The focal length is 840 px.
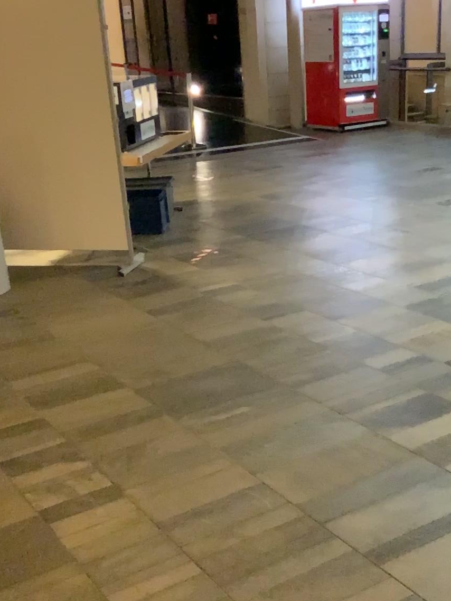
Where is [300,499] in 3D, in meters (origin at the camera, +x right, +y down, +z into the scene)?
(0.27, 0.72, 3.00)

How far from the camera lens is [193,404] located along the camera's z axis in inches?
152

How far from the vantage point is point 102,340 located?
4.80 meters

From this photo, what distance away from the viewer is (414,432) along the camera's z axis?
3423 mm

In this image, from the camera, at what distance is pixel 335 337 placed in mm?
4596

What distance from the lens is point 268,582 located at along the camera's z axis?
2548 millimetres

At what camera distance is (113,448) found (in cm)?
350

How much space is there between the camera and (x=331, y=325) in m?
4.78

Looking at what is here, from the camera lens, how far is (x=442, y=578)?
2.49 metres

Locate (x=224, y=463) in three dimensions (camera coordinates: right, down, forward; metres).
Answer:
(0.00, 0.65, 3.30)

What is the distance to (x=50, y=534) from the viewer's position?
290cm
